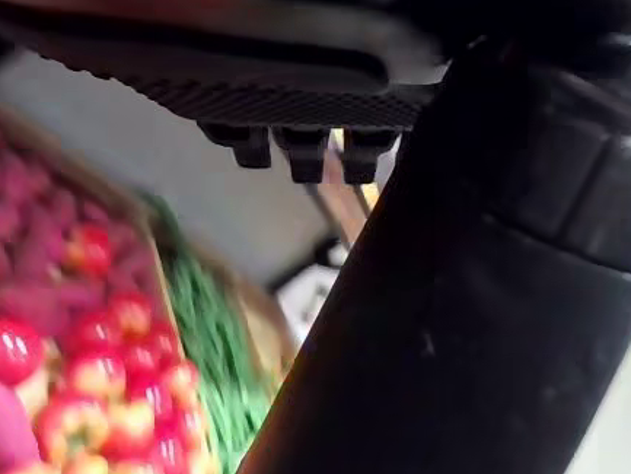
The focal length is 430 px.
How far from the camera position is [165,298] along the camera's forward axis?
0.846 metres

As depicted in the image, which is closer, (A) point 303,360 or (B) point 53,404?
(A) point 303,360

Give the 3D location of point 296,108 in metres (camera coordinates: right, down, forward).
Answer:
(-0.003, -0.025, 0.085)

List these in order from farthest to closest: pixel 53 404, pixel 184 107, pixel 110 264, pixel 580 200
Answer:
pixel 110 264 → pixel 53 404 → pixel 184 107 → pixel 580 200

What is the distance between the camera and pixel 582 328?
0.050 m

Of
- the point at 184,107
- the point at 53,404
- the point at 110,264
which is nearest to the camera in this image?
the point at 184,107

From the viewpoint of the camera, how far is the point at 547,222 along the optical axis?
4.9cm

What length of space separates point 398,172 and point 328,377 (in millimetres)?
30

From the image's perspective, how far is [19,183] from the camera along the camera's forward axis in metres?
0.651

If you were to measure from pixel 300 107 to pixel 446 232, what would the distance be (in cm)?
4.4

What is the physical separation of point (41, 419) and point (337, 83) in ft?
1.821

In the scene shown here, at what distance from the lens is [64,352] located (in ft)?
1.904

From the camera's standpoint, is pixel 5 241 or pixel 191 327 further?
pixel 191 327

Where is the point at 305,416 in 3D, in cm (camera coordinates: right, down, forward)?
(-0.1, 2.6, 6.2)

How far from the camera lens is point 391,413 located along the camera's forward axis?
0.055m

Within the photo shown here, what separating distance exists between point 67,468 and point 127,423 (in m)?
0.090

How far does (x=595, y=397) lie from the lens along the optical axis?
0.053m

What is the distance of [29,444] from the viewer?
1.472ft

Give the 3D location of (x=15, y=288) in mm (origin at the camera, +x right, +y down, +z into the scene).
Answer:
(-325, 56, 510)

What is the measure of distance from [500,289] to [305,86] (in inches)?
1.64

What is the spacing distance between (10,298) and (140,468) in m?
0.247

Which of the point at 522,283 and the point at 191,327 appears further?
the point at 191,327

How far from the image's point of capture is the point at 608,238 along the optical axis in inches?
1.90
